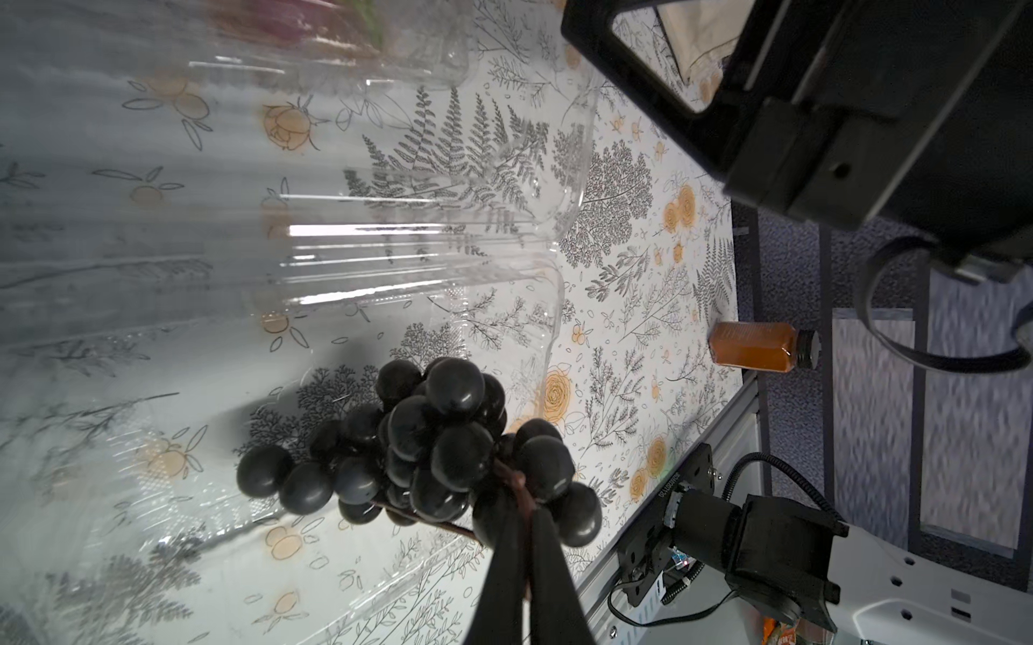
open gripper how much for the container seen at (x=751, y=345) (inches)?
2.1 inches.
